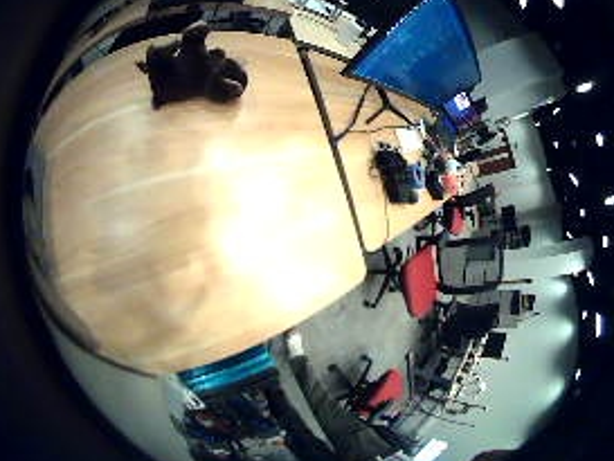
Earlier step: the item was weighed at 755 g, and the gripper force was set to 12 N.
Which is at less depth: the wooden table near (x=178, y=243) or the spot at pixel (x=266, y=327)?
Answer: wooden table near (x=178, y=243)
Guess how far the spot at pixel (x=293, y=172) is from the lens. Measure in inches.
Answer: 13.1
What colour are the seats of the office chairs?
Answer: Red
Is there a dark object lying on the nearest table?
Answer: Yes
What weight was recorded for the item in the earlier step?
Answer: The item was recorded as weighing 755 g.
In this image, which is closer: the spot at pixel (x=246, y=93) or the spot at pixel (x=405, y=187)?
Answer: spot at pixel (x=246, y=93)
Please tell me the depth of the spot at pixel (x=313, y=185) as seen from the camera. Measure in inches.
Answer: 13.8
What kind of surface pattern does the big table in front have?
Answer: Light wood grain
